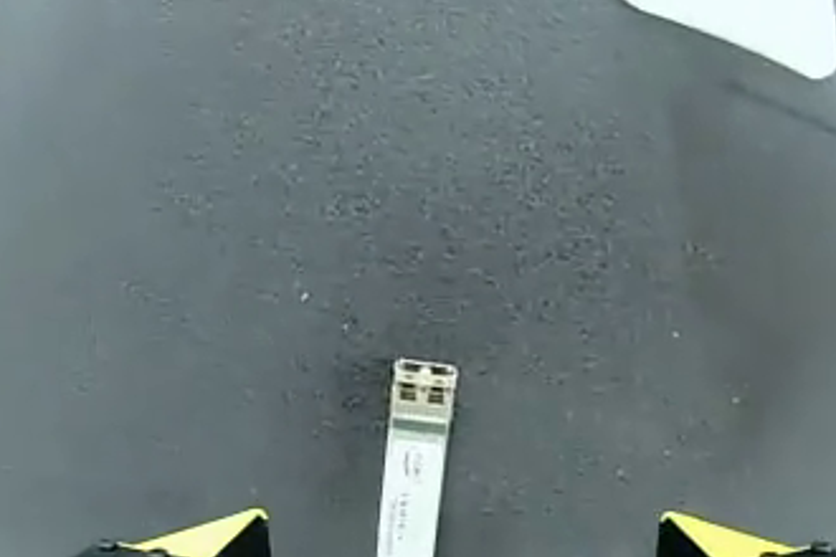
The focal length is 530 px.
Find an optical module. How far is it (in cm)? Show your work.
Position in the image: (411, 507)
Edge pixels: (383, 471), (443, 478)
Size in pixels = sqrt((443 - 383)^2 + (478 - 471)^2) = 60 px
Real size ≈ 1.5 cm
Distance = focal length * real size / size in pixels = 530 * 1.5 / 60 = 13.2 cm
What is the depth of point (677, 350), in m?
0.132
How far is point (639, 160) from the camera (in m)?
0.130
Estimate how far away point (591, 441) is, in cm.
13.2
